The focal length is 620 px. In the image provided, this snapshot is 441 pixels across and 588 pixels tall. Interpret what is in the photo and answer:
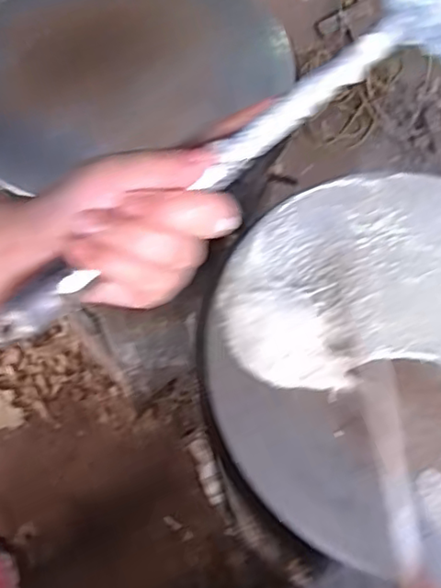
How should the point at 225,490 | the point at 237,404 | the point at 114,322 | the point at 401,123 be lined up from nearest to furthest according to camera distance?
the point at 237,404 → the point at 225,490 → the point at 114,322 → the point at 401,123

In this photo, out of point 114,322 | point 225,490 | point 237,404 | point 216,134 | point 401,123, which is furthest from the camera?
point 401,123

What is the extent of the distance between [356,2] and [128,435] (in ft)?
4.594

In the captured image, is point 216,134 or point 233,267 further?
point 233,267

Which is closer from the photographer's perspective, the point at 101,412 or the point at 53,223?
the point at 53,223

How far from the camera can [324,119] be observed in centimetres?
166.9

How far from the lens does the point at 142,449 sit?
1.305m

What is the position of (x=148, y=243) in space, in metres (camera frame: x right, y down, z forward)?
(-0.033, -0.024, 0.286)

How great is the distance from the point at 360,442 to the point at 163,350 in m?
0.529

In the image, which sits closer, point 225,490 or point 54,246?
point 54,246

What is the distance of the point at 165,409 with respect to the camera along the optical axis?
1.255 metres

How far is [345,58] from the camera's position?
289 millimetres

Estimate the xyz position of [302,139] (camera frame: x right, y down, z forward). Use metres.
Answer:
(0.226, -0.425, 1.664)

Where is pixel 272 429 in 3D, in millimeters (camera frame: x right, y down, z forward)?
(43, 110, 505)

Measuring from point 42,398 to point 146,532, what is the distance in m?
0.356

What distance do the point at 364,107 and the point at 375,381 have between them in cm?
133.3

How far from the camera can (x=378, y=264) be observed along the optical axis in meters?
0.561

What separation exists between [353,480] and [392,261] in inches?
7.86

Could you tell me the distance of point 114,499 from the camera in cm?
128.9

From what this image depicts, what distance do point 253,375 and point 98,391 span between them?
89.8 cm

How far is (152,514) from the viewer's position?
1272 mm

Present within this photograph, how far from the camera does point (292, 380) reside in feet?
1.674

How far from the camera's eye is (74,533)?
1270 mm
